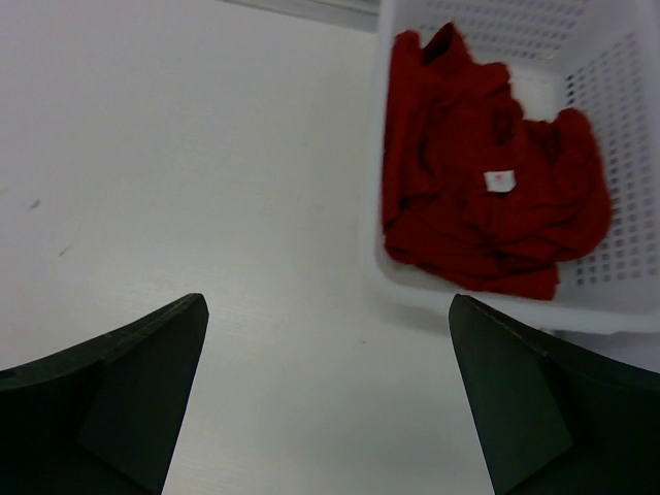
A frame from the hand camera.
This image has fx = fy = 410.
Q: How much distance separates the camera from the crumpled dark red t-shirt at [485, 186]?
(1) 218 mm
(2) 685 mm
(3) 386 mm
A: (3) 386 mm
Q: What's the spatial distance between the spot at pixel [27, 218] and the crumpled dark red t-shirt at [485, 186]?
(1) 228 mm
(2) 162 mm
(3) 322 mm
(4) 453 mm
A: (4) 453 mm
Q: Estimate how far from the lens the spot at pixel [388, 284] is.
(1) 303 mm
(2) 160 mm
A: (1) 303 mm
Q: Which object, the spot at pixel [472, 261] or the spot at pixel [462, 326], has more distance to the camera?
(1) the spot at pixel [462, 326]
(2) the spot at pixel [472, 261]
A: (2) the spot at pixel [472, 261]
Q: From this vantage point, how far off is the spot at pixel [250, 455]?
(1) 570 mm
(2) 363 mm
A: (2) 363 mm
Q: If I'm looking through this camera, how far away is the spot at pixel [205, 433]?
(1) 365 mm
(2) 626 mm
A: (1) 365 mm
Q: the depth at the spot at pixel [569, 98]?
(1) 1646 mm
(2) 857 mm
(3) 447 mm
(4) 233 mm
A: (3) 447 mm
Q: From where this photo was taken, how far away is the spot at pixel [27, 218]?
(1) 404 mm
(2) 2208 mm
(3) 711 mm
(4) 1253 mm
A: (1) 404 mm
